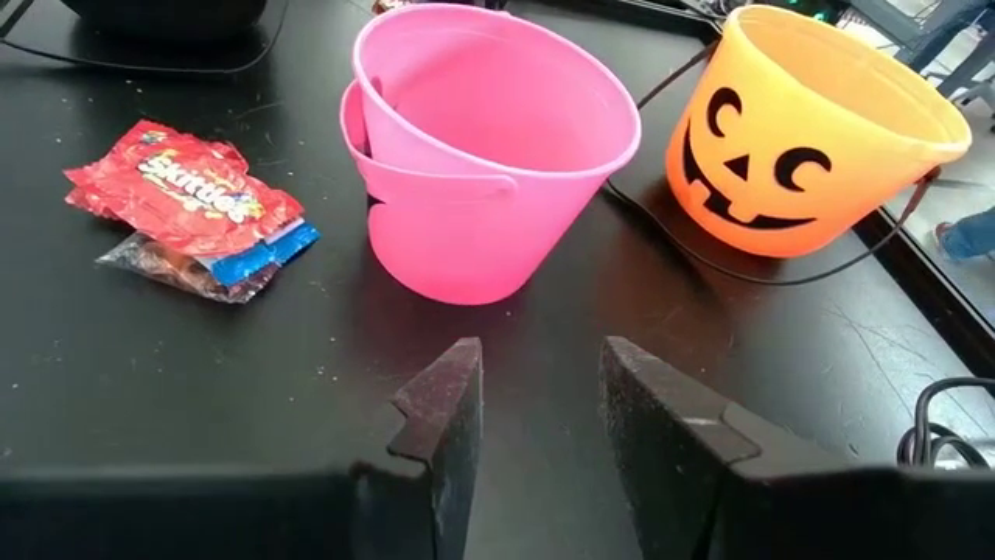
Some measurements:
true width of the orange bowl at 801,133 ... 0.152 metres
shallower of the pink bowl at 495,148 and the black table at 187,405 ... The black table
